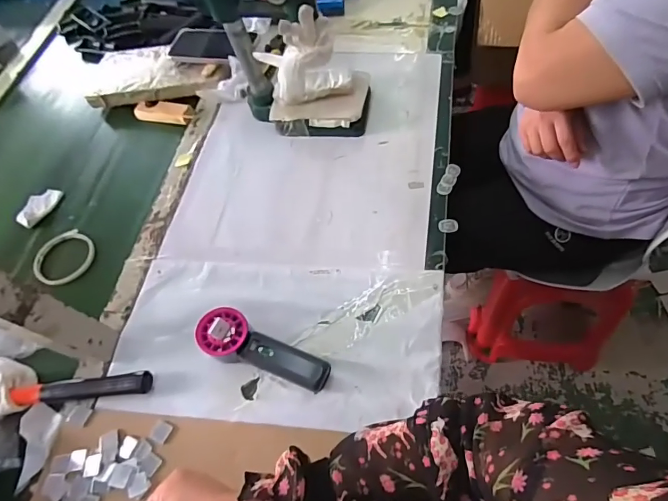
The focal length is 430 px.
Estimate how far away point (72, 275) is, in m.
0.625
